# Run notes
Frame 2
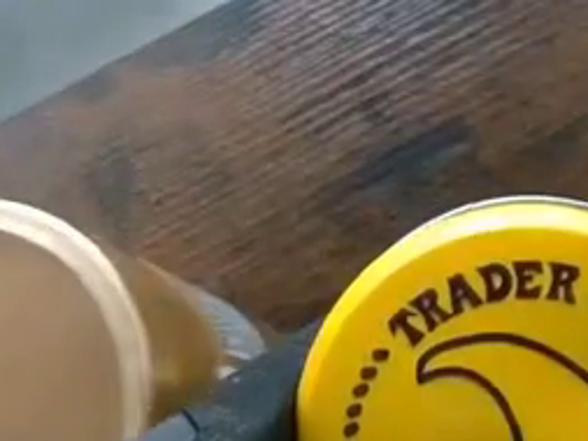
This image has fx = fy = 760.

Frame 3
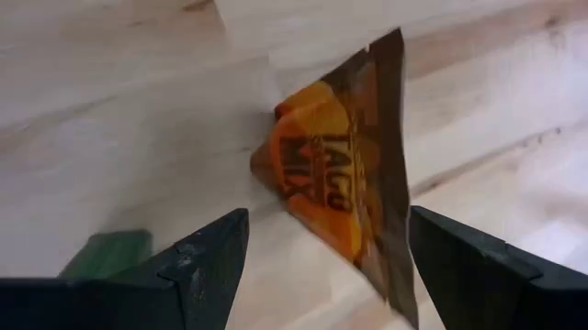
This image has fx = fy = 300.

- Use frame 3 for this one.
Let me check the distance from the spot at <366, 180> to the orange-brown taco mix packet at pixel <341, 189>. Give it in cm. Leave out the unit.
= 2.1
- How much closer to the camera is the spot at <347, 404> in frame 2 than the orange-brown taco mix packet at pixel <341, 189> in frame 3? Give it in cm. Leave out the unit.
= 3.8
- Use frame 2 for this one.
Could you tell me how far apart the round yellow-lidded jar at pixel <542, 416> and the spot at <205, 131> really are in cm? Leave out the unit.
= 17.6
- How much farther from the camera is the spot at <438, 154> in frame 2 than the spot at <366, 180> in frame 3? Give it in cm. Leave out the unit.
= 11.7
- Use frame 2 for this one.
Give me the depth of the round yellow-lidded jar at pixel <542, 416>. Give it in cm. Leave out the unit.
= 7.1
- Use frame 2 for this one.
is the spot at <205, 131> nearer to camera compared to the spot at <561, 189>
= no
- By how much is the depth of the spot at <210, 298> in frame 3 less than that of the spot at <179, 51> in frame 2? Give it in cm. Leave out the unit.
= 17.0
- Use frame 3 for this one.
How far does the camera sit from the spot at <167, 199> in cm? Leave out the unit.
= 17.3
